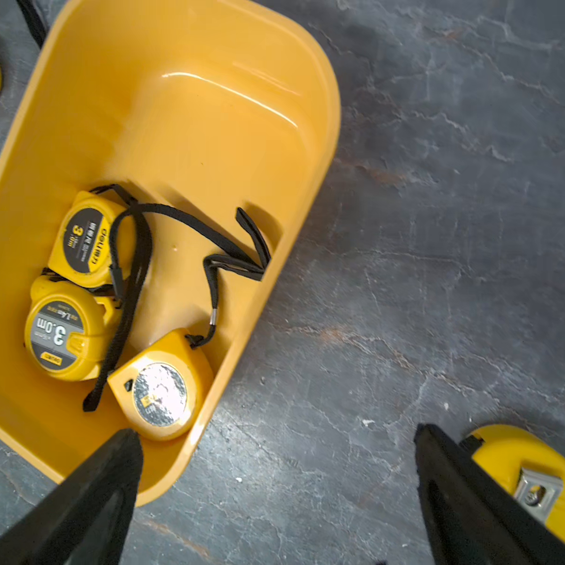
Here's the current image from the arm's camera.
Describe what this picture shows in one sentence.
A gripper's black fingers reach over a dark, veined surface with a yellow-orange bin holding three yellow tape measures with black straps, and another yellow tape measure lies outside it at the right.
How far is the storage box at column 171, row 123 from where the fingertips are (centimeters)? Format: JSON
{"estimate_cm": 21.3}
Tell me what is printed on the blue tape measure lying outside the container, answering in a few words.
That tape measure is yellow, not blue.
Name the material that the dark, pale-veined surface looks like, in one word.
Stone
